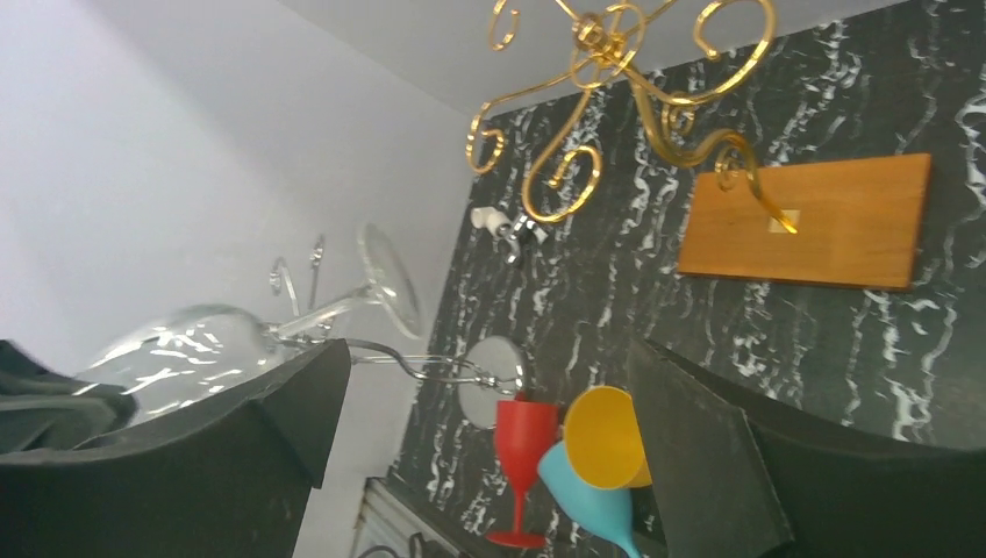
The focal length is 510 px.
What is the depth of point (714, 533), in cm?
9.2
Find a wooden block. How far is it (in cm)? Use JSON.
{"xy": [854, 198], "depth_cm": 45.8}
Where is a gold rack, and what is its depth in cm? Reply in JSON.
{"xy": [607, 43], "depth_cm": 31.4}
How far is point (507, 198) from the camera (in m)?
0.884
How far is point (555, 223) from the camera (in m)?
0.774
